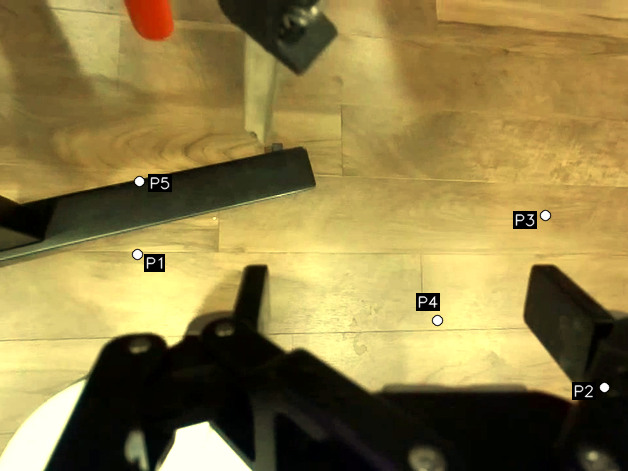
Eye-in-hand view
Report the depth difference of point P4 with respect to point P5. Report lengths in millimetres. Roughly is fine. roughly 151 mm
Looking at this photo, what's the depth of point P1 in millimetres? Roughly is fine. roughly 861 mm
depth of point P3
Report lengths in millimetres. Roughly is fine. roughly 1011 mm
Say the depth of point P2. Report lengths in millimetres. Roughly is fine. roughly 89 mm
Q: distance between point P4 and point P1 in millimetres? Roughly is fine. roughly 580 mm
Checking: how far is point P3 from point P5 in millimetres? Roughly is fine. roughly 805 mm
